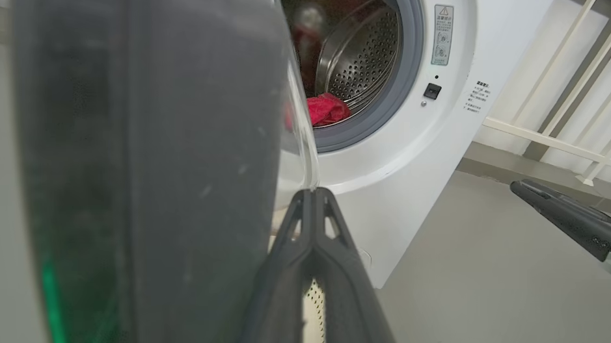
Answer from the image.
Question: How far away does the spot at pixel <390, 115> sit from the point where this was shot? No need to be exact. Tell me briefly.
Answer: Close to 470 mm.

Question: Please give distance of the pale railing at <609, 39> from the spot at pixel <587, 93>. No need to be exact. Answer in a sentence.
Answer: It's about 220 mm.

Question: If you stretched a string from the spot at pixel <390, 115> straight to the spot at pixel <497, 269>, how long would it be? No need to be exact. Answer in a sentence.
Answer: It's about 619 mm.

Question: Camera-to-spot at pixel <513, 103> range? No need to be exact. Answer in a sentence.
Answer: That's 1251 mm.

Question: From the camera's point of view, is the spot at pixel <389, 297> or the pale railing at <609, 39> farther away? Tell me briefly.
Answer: The pale railing at <609, 39>, I'd say.

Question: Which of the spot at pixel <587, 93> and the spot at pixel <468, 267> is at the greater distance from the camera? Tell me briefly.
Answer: The spot at pixel <587, 93>, by depth.

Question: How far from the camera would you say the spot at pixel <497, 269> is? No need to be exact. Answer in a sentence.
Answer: It's roughly 829 mm from the lens.

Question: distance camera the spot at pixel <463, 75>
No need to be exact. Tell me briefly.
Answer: Estimated at 424 mm.

